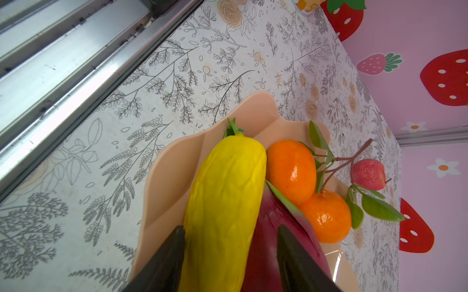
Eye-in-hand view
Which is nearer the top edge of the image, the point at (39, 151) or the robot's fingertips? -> The point at (39, 151).
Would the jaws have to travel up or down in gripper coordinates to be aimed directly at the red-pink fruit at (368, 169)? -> Down.
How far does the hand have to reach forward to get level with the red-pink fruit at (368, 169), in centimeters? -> 19.9 cm.
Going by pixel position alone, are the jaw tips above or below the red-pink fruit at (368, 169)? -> Below.
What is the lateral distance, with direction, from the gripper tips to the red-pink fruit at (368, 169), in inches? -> Right: 10.7 in.
